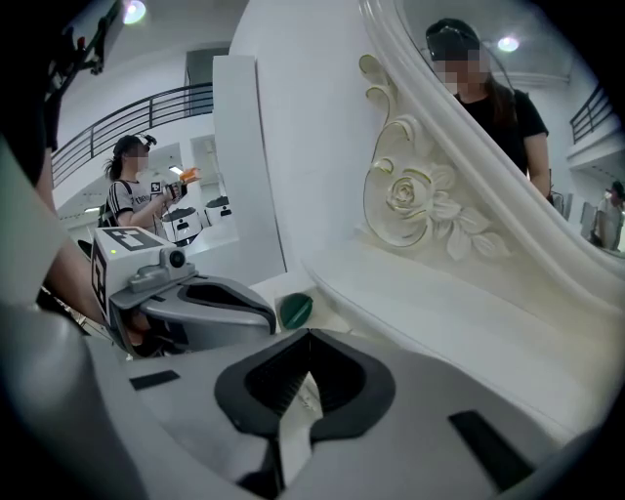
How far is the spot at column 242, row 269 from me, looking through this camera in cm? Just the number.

87.6

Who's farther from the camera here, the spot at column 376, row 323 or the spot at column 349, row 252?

spot at column 349, row 252

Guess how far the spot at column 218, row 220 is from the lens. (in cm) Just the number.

184.2

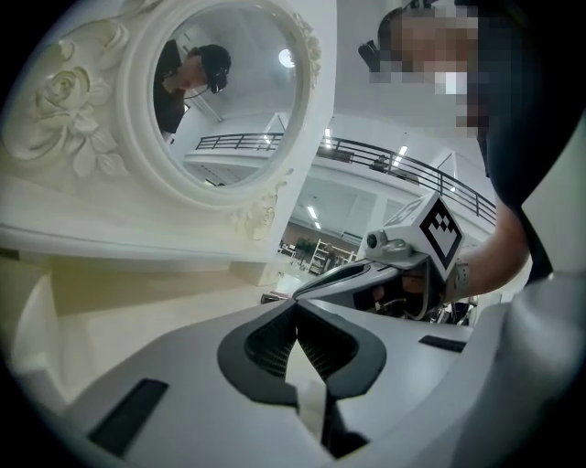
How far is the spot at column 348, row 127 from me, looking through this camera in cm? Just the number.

331.4

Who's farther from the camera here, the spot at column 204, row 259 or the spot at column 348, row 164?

spot at column 348, row 164

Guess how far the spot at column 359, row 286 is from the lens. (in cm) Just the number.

10.7

